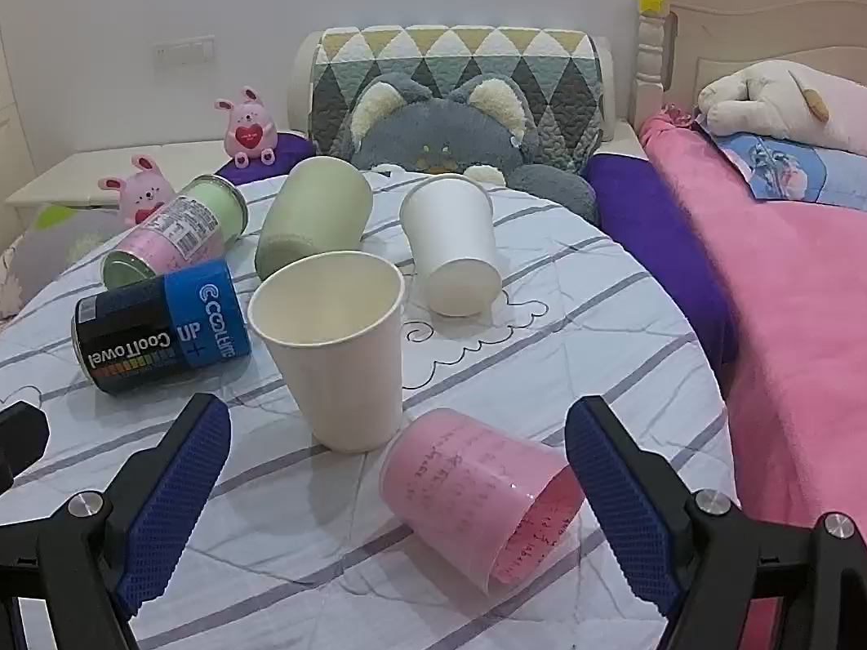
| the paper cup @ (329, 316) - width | 2 inches |
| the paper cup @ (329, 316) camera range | 10 inches |
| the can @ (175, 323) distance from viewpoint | 11 inches |
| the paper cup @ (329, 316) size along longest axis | 4 inches |
